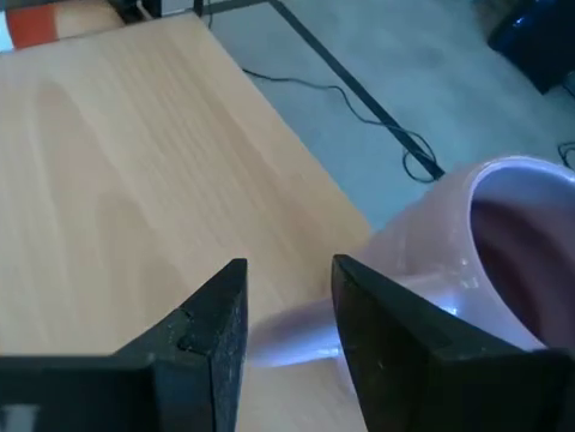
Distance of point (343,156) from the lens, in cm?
around 158.2 centimeters
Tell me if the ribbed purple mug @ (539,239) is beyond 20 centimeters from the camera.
no
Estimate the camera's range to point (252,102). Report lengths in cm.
around 25.8 centimeters
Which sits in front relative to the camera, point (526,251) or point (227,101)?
point (526,251)
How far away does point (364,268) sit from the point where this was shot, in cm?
around 9.8 centimeters
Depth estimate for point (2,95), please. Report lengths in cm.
around 20.2 centimeters
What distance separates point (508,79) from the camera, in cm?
around 221.1 centimeters
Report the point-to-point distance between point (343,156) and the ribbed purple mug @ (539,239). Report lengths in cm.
around 145.6 centimeters
